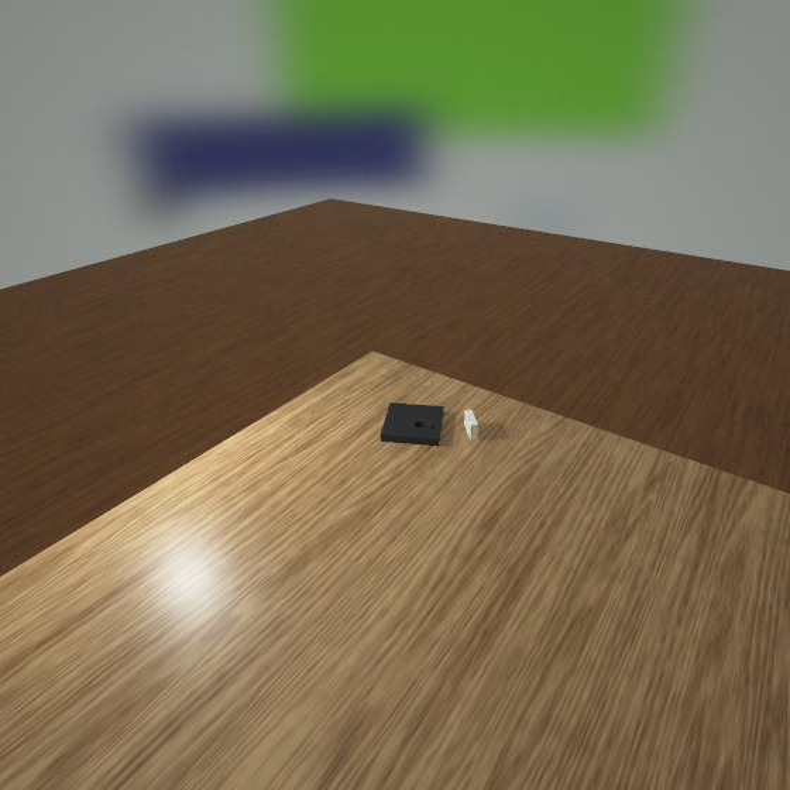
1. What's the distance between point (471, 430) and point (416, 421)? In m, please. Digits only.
0.117
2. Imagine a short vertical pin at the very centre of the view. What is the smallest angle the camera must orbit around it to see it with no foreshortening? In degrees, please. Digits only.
32
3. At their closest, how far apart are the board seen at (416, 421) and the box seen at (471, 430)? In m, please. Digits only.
0.046
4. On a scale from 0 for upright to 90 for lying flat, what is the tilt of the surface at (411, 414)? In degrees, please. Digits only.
90
